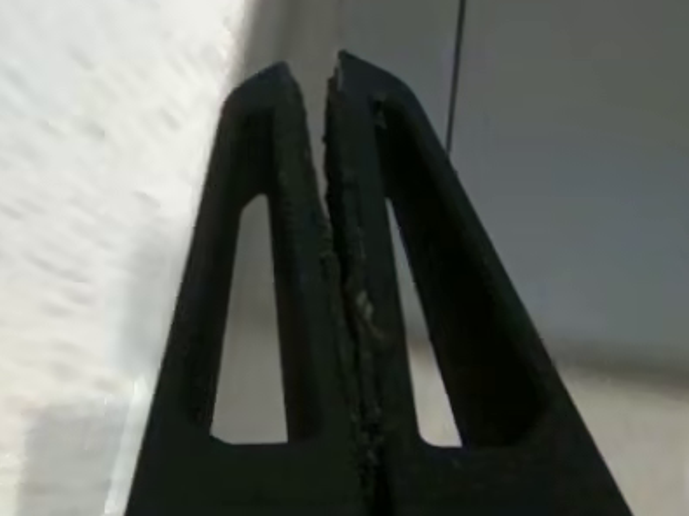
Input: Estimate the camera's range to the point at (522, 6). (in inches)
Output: About 22.6 in
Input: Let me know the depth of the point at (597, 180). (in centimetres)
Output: About 72.2 cm
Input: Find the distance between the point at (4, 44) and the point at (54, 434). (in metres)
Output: About 0.105 m
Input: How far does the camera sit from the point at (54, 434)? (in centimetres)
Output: About 23.6 cm
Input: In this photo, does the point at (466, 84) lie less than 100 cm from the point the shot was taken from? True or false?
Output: True
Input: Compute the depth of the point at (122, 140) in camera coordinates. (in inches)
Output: About 10.5 in
